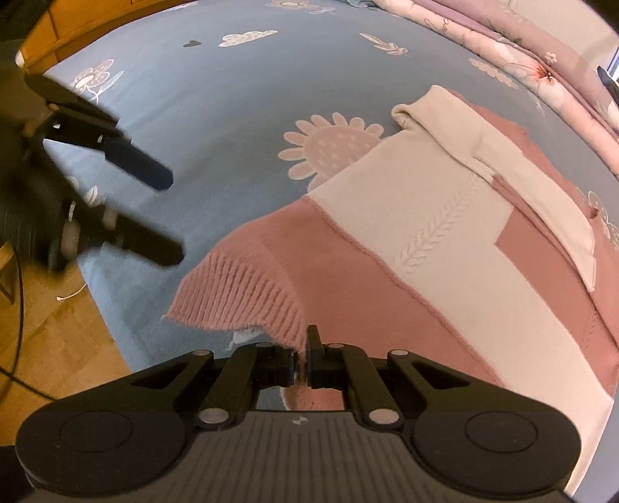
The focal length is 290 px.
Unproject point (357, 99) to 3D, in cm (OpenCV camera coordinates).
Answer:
(7.6, -22.8, 34.0)

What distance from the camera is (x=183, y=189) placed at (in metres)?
0.257

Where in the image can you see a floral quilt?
(522, 50)

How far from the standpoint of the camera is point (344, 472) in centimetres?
4.0

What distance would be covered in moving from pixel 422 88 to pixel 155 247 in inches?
18.58

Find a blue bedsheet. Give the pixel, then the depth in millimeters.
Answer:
(217, 108), 319 millimeters

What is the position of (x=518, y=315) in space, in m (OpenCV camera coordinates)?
(0.203, 0.045, 0.211)

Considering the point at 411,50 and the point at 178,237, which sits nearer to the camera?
the point at 178,237

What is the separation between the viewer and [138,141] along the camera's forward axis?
0.293 m

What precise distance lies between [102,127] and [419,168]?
28.4cm

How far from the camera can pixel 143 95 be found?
343 mm

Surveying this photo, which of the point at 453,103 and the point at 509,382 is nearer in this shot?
the point at 509,382

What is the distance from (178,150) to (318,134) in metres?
0.157

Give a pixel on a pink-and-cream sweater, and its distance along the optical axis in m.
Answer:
[444,231], 0.244 m

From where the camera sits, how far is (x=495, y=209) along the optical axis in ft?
0.851

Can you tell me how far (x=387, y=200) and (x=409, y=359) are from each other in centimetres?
19.9

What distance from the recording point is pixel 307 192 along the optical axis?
259mm

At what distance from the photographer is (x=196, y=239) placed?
0.233m

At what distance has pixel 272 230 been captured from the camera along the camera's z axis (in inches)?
9.36

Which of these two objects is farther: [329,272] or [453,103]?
[453,103]
